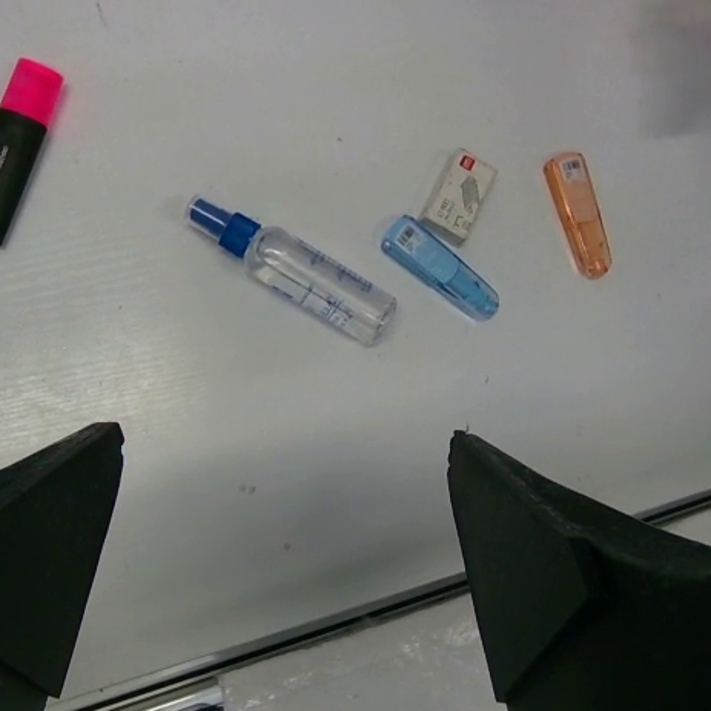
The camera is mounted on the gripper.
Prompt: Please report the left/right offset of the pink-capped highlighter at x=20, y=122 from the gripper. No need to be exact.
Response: Left 15 centimeters

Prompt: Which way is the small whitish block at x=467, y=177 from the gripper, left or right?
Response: Right

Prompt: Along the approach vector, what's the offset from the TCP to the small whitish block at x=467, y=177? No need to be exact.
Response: 25 centimeters

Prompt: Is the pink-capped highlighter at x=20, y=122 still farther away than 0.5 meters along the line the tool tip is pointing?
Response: Nope

